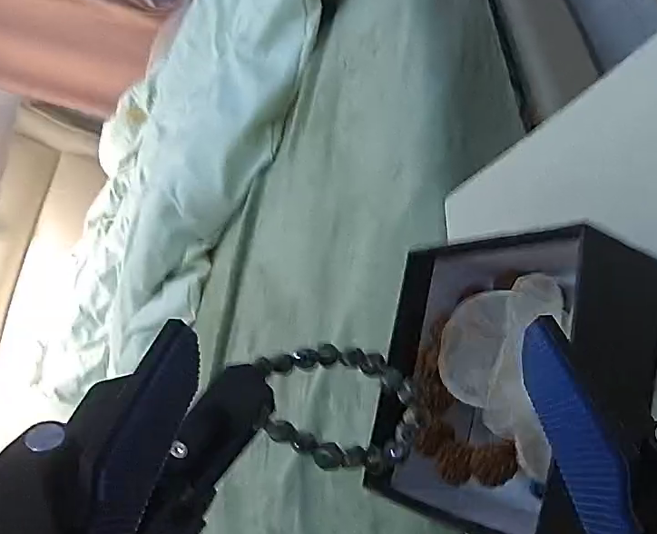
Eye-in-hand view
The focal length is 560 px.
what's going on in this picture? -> a gripper is holding a dark beaded bracelet next to an open black box with brown beads and a translucent whitish item in it, with a bed with pale green bedding behind.
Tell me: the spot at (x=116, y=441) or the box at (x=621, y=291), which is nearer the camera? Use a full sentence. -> Of the box at (x=621, y=291) and the spot at (x=116, y=441), the one nearer the lens is the spot at (x=116, y=441).
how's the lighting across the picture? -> it's uneven, with the lower left blown out by bright light while the rest is softer and dimmer.
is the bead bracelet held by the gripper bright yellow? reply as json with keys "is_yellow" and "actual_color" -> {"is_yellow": false, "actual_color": "dark grey-green"}
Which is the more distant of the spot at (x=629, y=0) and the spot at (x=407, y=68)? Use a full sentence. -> From the camera's viewpoint, the farther of the spot at (x=629, y=0) and the spot at (x=407, y=68) is the spot at (x=629, y=0).
